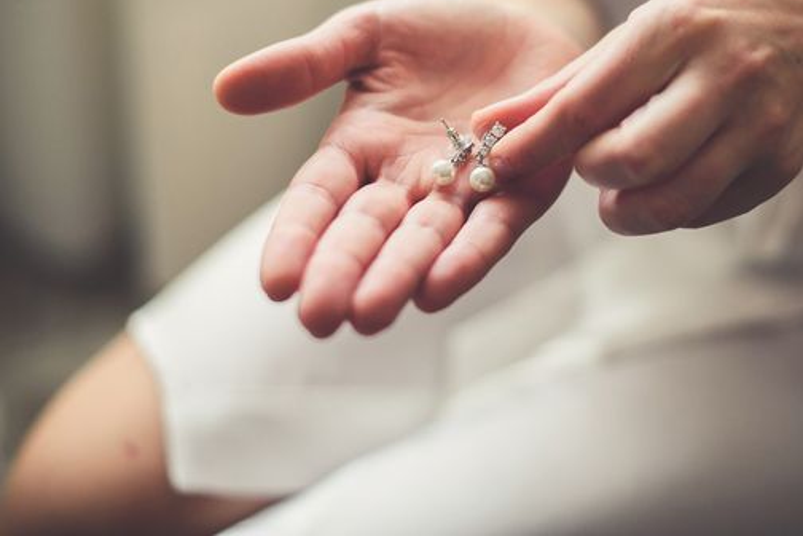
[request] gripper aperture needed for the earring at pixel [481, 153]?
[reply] Best guess: 0.8 centimetres.
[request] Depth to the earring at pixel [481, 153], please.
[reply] That's 47.0 centimetres.
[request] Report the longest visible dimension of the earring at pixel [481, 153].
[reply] That's around 2.2 centimetres.
